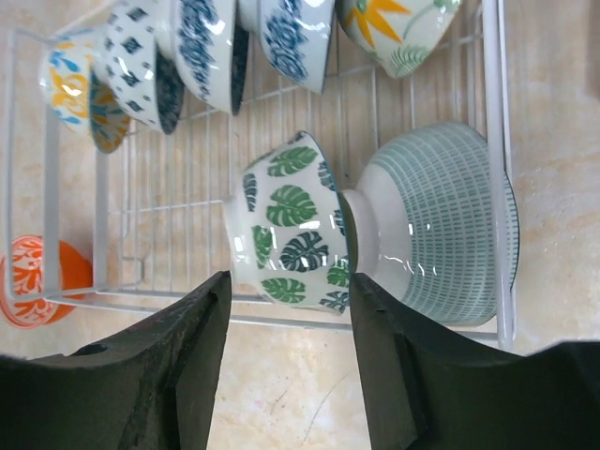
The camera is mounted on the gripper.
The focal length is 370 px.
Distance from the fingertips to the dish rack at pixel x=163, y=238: 0.324 meters.
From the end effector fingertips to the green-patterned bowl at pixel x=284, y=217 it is 0.047 meters.
